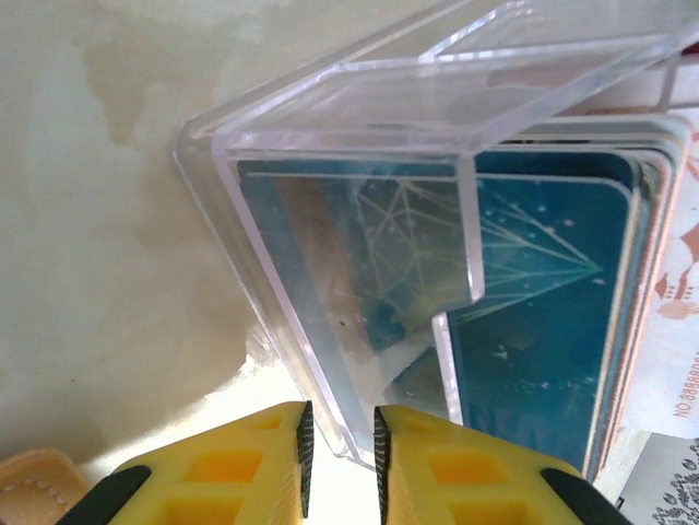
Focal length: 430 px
Determine whether point x=298, y=363 or point x=401, y=409 is closer to the camera.
Point x=401, y=409.
Quick one: depth of the cards at x=546, y=327?
5.8 cm.
What's the camera's distance to point x=238, y=280?
8.9 cm.
